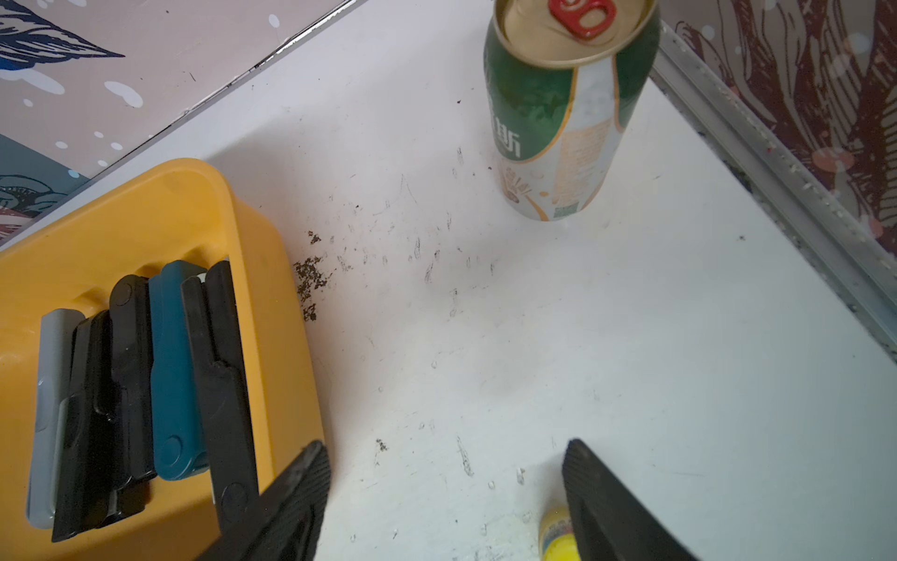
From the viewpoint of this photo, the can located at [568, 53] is 0.11 m away.
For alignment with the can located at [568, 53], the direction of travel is right.
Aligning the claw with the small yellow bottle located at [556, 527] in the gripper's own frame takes 0.05 m right and 0.08 m down.
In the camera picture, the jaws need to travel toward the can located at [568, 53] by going up.
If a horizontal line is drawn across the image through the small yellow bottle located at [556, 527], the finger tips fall above it.
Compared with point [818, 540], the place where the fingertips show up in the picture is higher.
